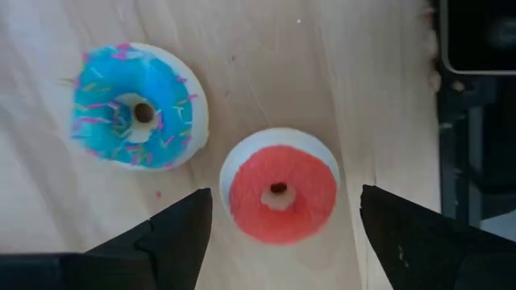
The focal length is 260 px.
Is the blue sprinkled donut seen at 139,105 to the right of the fingers?
[A] Yes [B] No
Answer:
B
Going by the image alone, is the blue sprinkled donut seen at 139,105 on the right or the left of the pink donut seen at 280,196?
[A] left [B] right
Answer:
A
Down or up in the picture: which way must the blue sprinkled donut seen at 139,105 go to end up at the pink donut seen at 280,196?
[A] up [B] down
Answer:
B
